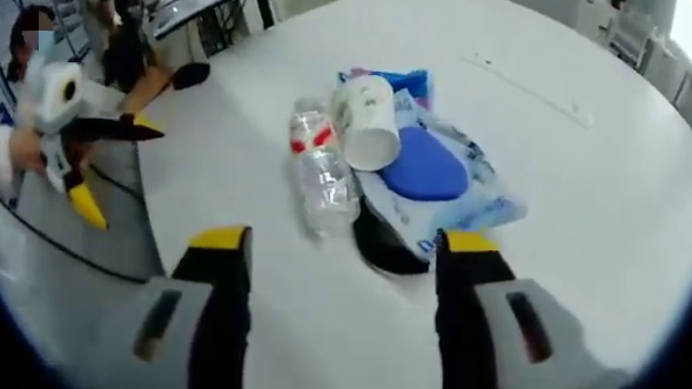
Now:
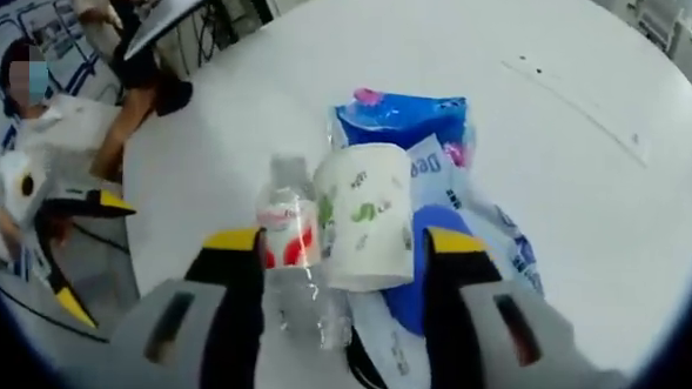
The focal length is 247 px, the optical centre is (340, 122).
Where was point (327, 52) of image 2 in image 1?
[326, 47]
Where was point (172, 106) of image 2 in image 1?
[189, 82]
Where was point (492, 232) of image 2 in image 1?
[451, 142]
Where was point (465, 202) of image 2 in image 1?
[430, 126]
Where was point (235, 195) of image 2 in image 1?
[258, 135]
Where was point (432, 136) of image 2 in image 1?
[405, 89]
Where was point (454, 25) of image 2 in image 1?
[424, 32]
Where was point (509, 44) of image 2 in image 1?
[467, 45]
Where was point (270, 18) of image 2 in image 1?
[272, 23]
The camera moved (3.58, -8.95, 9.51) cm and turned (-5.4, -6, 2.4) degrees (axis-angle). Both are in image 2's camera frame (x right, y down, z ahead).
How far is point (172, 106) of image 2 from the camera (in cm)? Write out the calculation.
Same point in image 1: (189, 82)
Lens distortion: too large to triangulate
Estimated depth ≈ 37.8 cm
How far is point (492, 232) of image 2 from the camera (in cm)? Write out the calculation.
Same point in image 1: (451, 142)
Lens distortion: too large to triangulate
Estimated depth ≈ 14.3 cm
